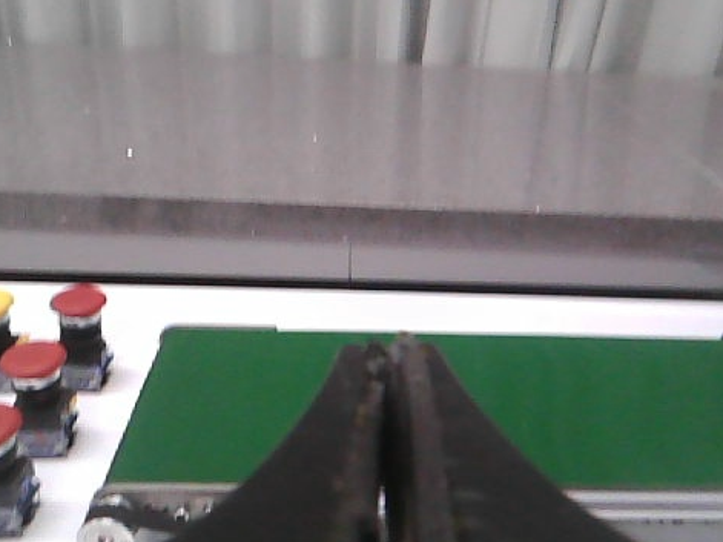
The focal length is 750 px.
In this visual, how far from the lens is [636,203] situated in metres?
0.71

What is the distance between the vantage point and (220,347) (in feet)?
1.70

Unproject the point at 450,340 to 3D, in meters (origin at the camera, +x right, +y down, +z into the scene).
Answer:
(0.063, 0.049, 0.537)

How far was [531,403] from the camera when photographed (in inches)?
18.82

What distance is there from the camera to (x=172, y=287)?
0.72 metres

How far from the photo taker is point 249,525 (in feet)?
0.22

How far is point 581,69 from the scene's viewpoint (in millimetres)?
1214

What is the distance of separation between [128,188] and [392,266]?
0.25m

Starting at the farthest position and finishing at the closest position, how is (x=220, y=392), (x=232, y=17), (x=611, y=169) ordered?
(x=232, y=17) > (x=611, y=169) > (x=220, y=392)

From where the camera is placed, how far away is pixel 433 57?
1.21 metres

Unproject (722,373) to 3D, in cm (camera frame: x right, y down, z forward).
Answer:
(24.6, 7.0, 51.7)

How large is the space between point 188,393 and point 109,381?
0.15 metres

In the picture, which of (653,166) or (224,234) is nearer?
(224,234)

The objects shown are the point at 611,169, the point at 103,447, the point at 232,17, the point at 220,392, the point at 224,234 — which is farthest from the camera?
the point at 232,17

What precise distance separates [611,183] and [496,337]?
11.92 inches

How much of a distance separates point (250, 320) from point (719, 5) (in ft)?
3.06

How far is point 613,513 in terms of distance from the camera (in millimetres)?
422

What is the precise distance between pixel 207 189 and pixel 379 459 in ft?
2.06

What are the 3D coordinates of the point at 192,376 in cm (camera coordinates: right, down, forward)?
(-10.7, 6.7, 49.0)

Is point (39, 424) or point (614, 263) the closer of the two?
point (39, 424)

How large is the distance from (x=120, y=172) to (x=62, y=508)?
0.34 m

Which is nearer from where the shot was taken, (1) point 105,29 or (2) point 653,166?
(2) point 653,166

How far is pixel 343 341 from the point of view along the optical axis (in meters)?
0.53
